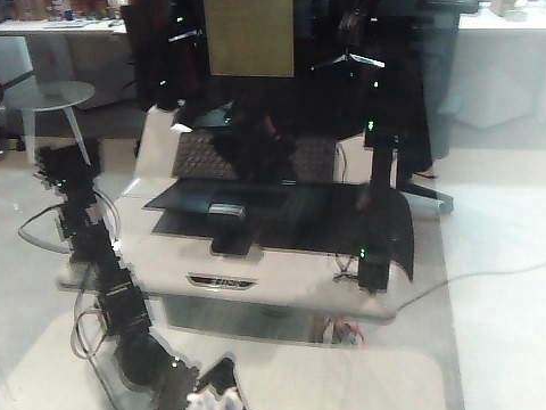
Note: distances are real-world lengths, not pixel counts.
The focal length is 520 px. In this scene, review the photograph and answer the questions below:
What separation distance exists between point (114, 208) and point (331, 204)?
0.553 m

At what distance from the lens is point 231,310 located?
103.4 centimetres

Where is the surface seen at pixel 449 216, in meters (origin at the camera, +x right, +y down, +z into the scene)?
(0.871, 0.058, 2.568)

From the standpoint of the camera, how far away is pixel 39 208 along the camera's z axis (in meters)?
2.814

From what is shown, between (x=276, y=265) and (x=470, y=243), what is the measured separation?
153.9 centimetres

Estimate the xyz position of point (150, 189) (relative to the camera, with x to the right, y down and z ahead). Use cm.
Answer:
(-33.1, -4.2, 139.3)

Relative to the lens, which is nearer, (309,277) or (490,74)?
(309,277)

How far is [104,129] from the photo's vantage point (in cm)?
389.9

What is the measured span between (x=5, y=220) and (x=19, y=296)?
2.378 feet

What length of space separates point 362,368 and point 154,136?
0.915 meters

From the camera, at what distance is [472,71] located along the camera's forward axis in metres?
3.271

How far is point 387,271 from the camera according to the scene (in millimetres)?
1015

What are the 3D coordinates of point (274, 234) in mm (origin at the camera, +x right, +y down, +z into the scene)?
(4, 66, 1184)

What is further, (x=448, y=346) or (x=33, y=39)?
(x=33, y=39)

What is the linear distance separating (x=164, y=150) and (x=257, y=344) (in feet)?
2.339

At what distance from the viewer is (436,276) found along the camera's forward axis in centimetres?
215.4

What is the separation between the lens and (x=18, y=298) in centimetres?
214.8

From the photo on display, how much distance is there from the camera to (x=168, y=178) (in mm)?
1428

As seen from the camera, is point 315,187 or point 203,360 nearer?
point 203,360

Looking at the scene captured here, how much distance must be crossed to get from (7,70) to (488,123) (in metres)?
3.391

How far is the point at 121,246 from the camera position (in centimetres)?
117.6

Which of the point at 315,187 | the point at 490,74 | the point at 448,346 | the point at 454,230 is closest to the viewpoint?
the point at 315,187

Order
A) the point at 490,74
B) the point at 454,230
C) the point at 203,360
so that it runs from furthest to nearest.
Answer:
the point at 490,74 > the point at 454,230 > the point at 203,360
